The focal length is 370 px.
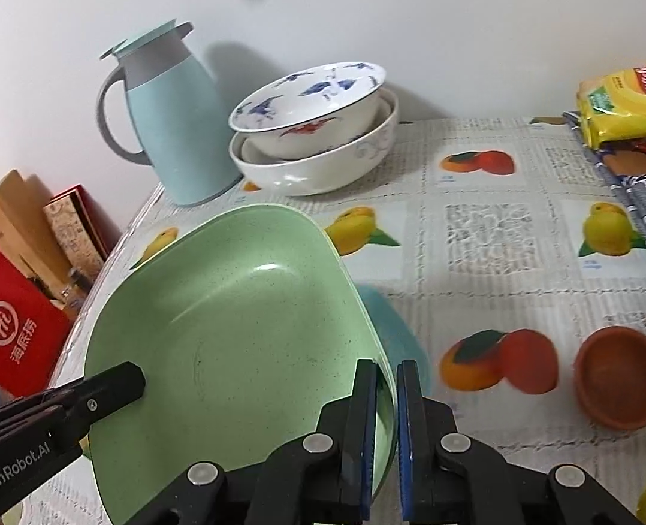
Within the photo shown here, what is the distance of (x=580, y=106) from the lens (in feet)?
1.114

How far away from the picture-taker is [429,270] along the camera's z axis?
0.293 m

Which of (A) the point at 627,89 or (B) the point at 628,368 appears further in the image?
(A) the point at 627,89

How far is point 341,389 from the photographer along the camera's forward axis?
13.7cm

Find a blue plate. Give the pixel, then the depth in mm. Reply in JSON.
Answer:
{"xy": [397, 343], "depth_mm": 222}

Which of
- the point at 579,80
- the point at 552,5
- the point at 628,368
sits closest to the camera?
the point at 628,368

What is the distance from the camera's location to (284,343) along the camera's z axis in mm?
159

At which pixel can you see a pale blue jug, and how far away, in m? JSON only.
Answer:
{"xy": [163, 115], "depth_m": 0.394}

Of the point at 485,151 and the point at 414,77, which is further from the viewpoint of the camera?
the point at 414,77

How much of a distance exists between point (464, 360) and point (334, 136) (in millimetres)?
241

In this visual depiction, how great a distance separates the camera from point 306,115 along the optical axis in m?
0.461

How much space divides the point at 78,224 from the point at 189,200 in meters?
0.438

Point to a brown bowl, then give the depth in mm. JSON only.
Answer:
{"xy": [621, 379], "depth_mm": 174}

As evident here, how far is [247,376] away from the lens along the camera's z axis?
15.6cm

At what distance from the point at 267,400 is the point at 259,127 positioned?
0.367 m

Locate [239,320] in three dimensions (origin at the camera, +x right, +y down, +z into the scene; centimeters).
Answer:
(-4.0, 2.7, 17.2)

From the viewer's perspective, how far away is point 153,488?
13.2cm

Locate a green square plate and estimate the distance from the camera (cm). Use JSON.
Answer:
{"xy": [235, 349], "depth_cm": 16.4}

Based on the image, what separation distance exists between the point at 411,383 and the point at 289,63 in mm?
486

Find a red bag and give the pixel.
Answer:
(4,331)

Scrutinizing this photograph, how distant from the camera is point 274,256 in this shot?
0.177 m

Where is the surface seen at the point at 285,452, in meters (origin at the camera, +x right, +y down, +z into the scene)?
(-0.009, 0.041, 0.072)
